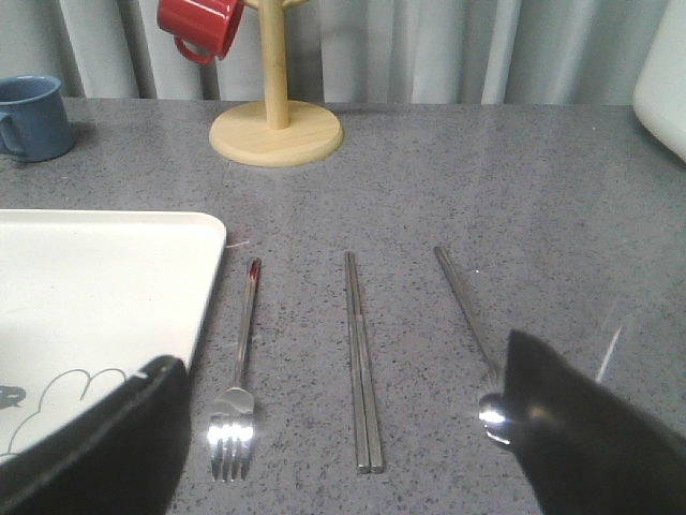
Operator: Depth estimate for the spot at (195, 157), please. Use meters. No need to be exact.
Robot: 0.56
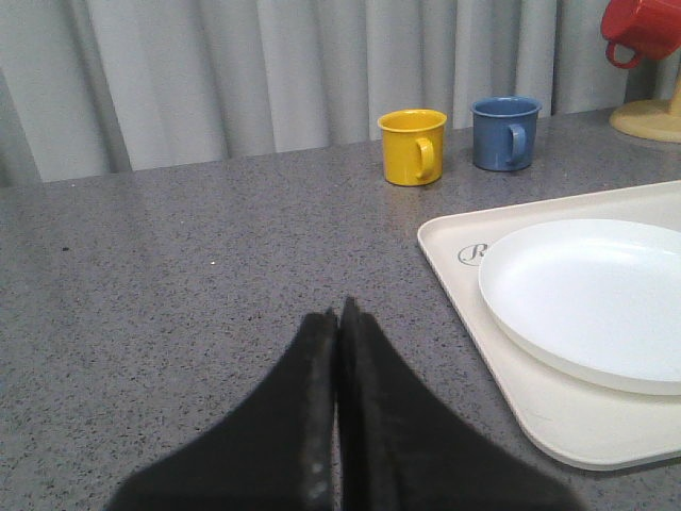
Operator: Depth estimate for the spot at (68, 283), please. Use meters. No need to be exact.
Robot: 0.48
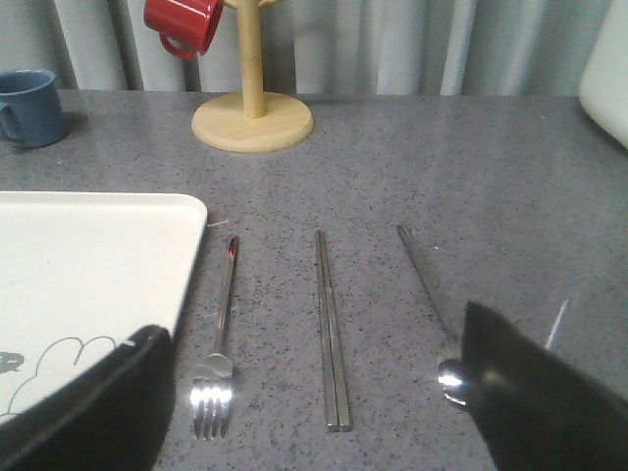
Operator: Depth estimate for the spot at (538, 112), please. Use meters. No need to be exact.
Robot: 0.64
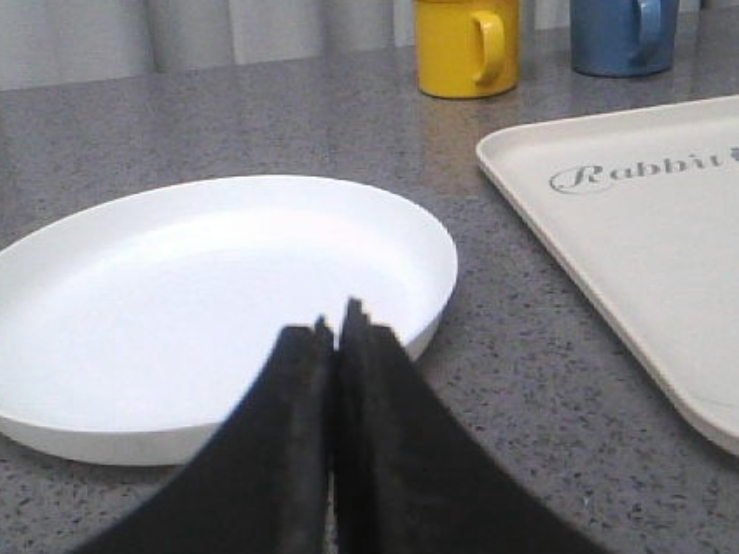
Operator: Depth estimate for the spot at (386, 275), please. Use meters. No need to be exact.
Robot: 0.35
